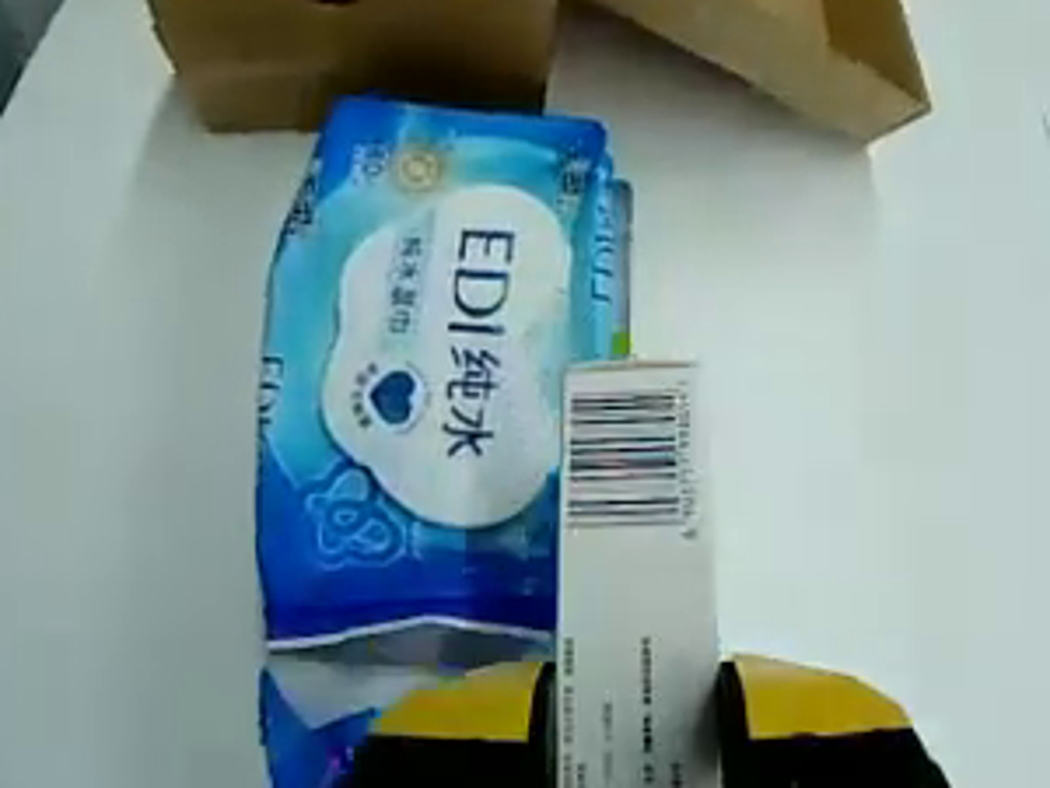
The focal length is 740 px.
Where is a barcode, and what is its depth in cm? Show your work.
Position in the image: (621, 439)
Opposite edges: (565, 458), (684, 458)
Size in pixels = 684 − 565 = 119 px
Actual size ≈ 2.2 cm
Depth = focal length × actual size ÷ size in pixels = 740 × 2.2 ÷ 119 = 13.7 cm
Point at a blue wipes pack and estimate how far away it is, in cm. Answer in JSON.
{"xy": [449, 250], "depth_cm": 23.1}
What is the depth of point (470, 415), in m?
0.215
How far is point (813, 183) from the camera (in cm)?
30.9
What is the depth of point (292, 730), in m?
0.174
